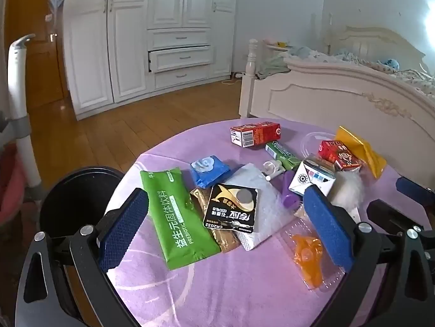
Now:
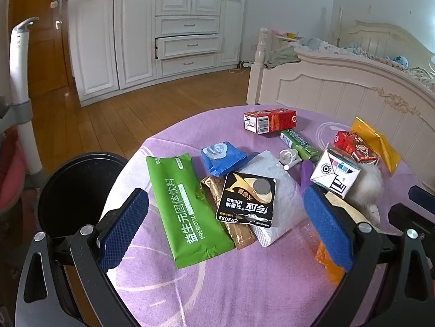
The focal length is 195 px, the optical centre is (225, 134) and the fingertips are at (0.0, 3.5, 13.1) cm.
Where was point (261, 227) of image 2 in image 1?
[244, 232]
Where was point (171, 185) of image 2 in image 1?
[162, 196]
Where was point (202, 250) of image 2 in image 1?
[191, 253]
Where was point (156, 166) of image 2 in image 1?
[150, 180]
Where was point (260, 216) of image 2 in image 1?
[243, 223]
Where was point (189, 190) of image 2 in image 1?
[179, 201]
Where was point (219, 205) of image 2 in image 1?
[206, 213]
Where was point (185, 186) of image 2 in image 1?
[175, 197]
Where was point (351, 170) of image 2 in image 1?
[326, 179]
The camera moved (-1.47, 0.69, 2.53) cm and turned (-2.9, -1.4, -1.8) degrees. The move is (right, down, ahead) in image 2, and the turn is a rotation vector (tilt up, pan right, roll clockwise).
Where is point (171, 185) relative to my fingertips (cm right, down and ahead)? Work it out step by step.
Same point in image 1: (162, 196)
Lens distortion: small
Without the rotation = (162, 196) rotated by (2.9, 1.4, 1.8) degrees = (166, 183)
Disparity in x = 166 − 171 = -5 px, too small to triangulate
Estimated depth ≈ 22.5 cm
Right of the camera ≈ -6.6 cm
Down from the camera ≈ 6.2 cm
From the fingertips = (right, down, depth) − fingertips = (-6.6, 6.2, 22.5) − (0.0, 3.5, 13.1) = (-6.6, 2.7, 9.4) cm
If I closed now, would that point be between the fingertips? no
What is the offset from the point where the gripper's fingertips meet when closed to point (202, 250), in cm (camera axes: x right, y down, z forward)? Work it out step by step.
Same point in image 1: (191, 253)
Lens distortion: too large to triangulate
Estimated depth ≈ 16.9 cm
Right of the camera ≈ -2.3 cm
Down from the camera ≈ 11.5 cm
From the fingertips = (right, down, depth) − fingertips = (-2.3, 11.5, 16.9) − (0.0, 3.5, 13.1) = (-2.3, 8.0, 3.8) cm
If I closed now, would that point be between the fingertips? no
